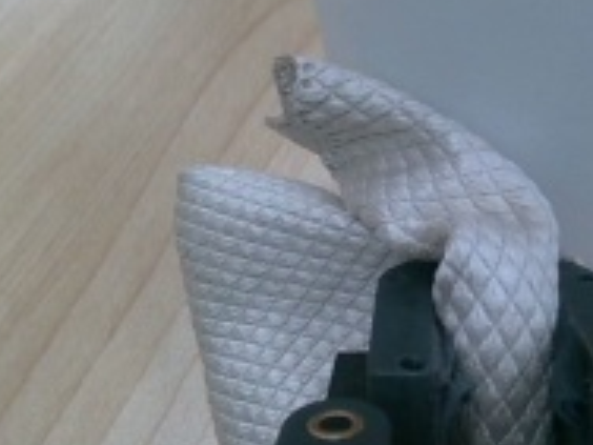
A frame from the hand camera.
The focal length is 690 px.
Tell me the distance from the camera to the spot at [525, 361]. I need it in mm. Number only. 83
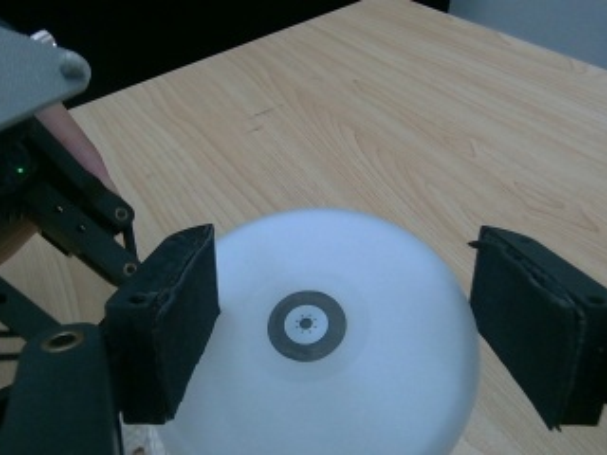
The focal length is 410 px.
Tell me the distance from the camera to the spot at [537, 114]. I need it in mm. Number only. 345
